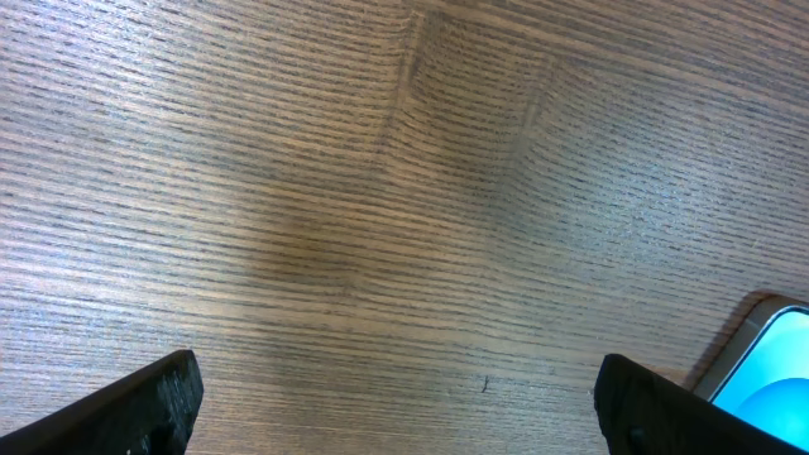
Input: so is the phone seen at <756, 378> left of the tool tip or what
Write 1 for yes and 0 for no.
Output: 0
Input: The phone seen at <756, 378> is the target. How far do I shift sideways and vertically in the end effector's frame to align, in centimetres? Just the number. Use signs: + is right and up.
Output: 13.4, -4.7
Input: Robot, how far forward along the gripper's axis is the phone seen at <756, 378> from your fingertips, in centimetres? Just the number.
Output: 4.3
